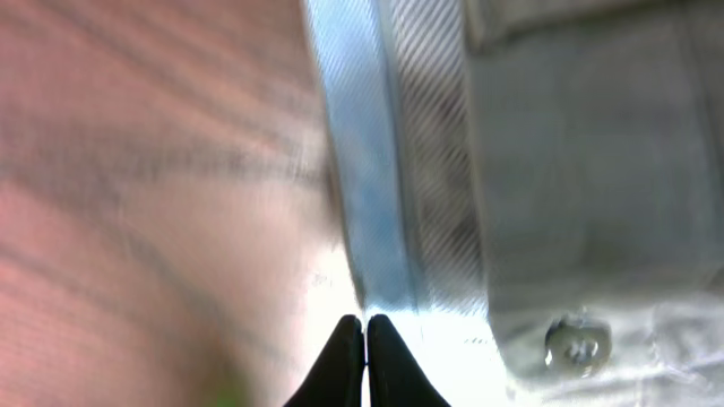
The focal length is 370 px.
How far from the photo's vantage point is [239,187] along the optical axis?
0.323 feet

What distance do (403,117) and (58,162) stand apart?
3.80 inches

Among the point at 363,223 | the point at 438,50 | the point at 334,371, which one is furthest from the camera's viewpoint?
the point at 363,223

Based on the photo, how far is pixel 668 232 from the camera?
98 mm

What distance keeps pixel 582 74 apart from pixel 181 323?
0.137 m

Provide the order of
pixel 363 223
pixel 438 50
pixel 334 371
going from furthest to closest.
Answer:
pixel 363 223
pixel 438 50
pixel 334 371

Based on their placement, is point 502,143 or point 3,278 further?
point 3,278

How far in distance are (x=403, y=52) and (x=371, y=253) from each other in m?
0.056

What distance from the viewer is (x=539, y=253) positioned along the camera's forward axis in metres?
0.104

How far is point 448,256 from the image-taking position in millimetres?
107

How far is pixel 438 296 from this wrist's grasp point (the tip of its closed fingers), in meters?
0.029

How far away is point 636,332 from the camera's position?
0.364 ft

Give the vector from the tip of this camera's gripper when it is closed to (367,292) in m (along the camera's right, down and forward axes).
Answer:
(0.002, -0.007, 0.016)

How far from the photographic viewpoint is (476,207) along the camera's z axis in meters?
0.101

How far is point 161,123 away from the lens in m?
0.094

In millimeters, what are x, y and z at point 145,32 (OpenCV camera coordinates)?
(-51, -40, 85)

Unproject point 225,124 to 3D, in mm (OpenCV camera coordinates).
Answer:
(-35, -20, 92)

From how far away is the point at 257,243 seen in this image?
0.344 ft

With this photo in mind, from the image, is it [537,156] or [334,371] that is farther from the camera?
[537,156]

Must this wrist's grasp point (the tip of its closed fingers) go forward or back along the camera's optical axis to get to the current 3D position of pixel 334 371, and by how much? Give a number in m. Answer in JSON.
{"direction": "back", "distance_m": 0.031}

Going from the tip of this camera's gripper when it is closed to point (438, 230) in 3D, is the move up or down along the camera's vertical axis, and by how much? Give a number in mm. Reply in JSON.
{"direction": "up", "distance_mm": 26}

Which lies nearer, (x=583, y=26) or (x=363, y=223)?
(x=583, y=26)

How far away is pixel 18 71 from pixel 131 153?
0.107ft

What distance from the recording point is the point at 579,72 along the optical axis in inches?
3.40

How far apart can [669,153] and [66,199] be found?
165 millimetres

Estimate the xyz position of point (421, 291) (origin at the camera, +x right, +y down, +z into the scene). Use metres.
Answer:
(0.017, 0.026, 0.112)

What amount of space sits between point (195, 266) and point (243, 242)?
0.75 inches
